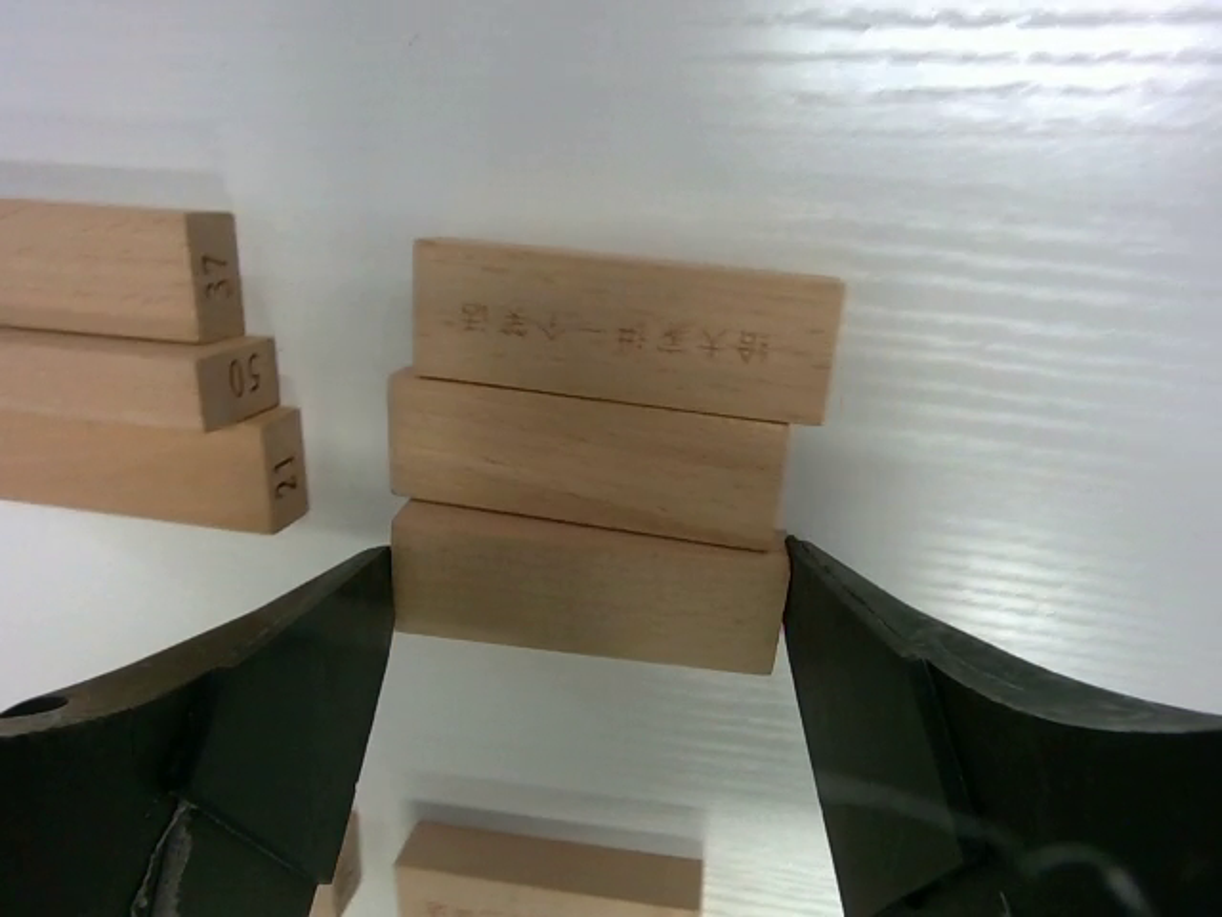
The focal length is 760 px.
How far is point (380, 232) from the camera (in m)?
0.147
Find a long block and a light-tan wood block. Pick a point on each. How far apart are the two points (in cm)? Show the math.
Long block: pixel (155, 383), depth ≈ 14.0 cm
Light-tan wood block: pixel (728, 342), depth ≈ 12.7 cm
Gap in the image plane ≈ 10.5 cm
Depth gap = 14.0 - 12.7 = 1.3 cm
Straight-line distance = √(gap in the image plane² + depth gap²) = √(10.5² + 1.3²) = 10.6 cm
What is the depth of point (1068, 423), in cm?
13.6
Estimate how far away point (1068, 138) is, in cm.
12.2
